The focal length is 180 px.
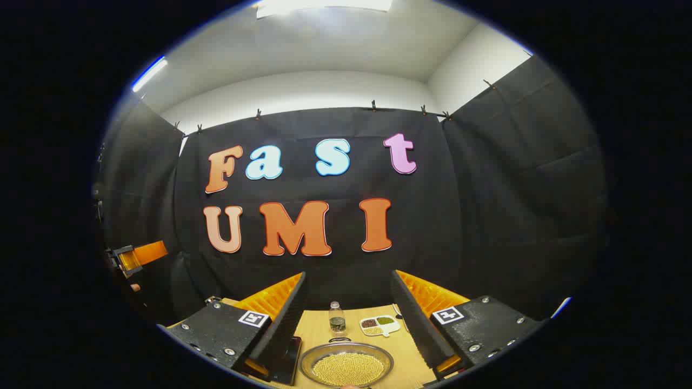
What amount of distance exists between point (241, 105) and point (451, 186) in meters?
2.411

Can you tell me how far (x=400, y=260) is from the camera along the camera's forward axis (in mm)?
798

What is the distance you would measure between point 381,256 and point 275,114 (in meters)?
1.120

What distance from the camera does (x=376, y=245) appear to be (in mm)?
802

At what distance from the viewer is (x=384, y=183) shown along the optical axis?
2.859 ft

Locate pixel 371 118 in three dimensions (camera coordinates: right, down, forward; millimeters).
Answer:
(160, -577, 973)

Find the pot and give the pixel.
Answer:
(346, 364)

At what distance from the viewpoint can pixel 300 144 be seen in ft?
2.853

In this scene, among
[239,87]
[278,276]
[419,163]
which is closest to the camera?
[278,276]

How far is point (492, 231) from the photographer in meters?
0.649

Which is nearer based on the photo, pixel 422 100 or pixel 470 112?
pixel 470 112

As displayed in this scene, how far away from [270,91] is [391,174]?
7.161 feet

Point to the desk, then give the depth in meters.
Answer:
[313, 327], 0.533 meters

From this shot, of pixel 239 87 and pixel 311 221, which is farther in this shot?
pixel 239 87

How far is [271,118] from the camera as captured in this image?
899mm

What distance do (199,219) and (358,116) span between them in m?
1.165

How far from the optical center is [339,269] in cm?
76.5

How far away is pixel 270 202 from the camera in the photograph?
0.787m

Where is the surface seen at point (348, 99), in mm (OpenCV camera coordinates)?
(28, -1498, 1941)
